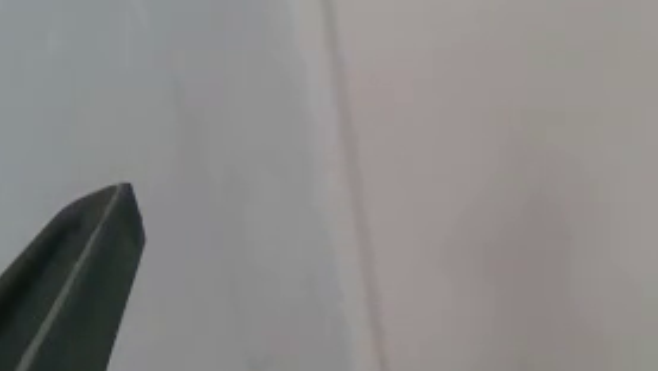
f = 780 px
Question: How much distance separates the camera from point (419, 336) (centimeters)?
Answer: 85.6

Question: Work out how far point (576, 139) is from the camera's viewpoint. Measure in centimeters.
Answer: 69.4

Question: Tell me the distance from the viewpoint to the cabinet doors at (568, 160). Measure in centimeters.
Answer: 70.6

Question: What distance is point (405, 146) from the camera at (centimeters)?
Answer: 75.5

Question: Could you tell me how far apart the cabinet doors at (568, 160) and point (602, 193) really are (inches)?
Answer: 1.8

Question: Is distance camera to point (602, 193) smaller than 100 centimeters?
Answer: yes

